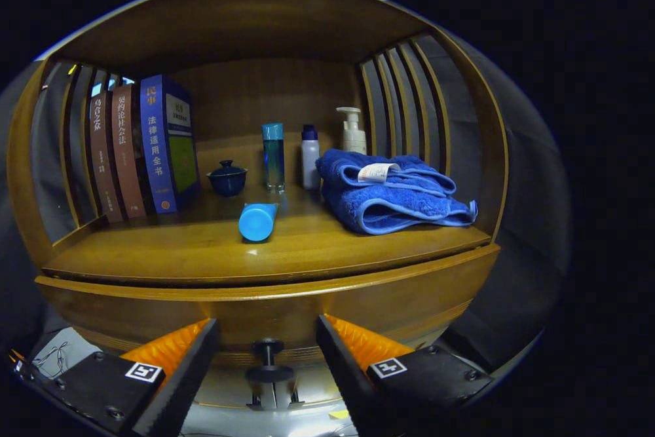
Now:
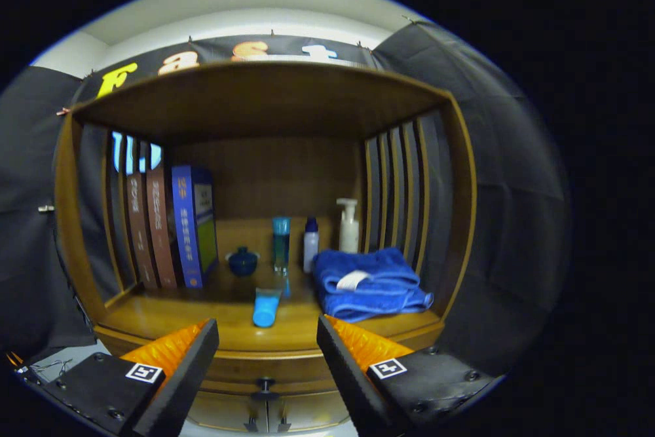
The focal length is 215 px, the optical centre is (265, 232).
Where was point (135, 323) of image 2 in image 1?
[84, 258]
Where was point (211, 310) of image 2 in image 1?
[185, 231]
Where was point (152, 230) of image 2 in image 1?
[115, 148]
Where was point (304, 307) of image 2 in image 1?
[310, 218]
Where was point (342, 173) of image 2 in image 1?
[338, 92]
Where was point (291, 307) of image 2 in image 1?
[292, 219]
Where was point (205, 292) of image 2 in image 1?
[180, 216]
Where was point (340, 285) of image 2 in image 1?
[364, 175]
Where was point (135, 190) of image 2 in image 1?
[99, 109]
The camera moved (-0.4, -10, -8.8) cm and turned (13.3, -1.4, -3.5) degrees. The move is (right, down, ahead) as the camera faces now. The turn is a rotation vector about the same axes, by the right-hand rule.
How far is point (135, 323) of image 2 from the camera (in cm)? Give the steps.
Match in image 1: (84, 258)
Lens distortion: too large to triangulate
Depth ≈ 26.0 cm
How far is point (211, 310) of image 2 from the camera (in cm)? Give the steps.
Match in image 1: (185, 231)
Lens distortion: too large to triangulate
Depth ≈ 32.8 cm
